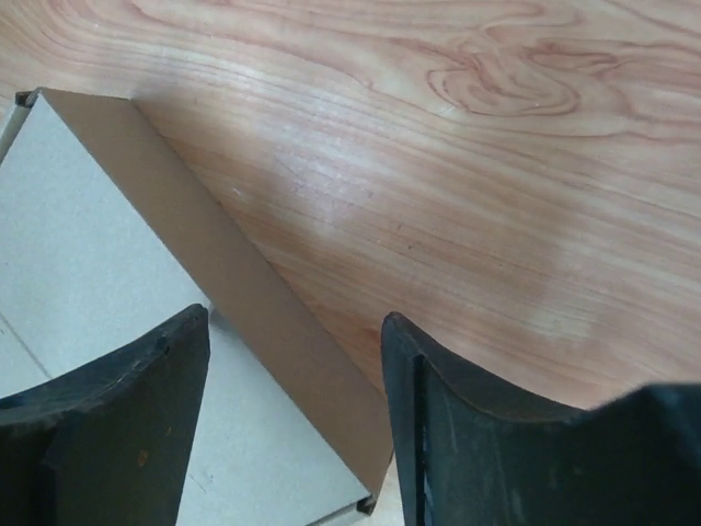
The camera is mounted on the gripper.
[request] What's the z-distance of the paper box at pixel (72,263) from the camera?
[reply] 160 mm
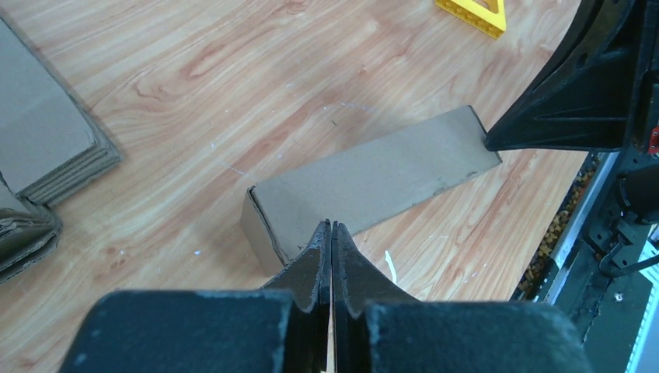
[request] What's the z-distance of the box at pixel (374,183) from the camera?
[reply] 208 mm
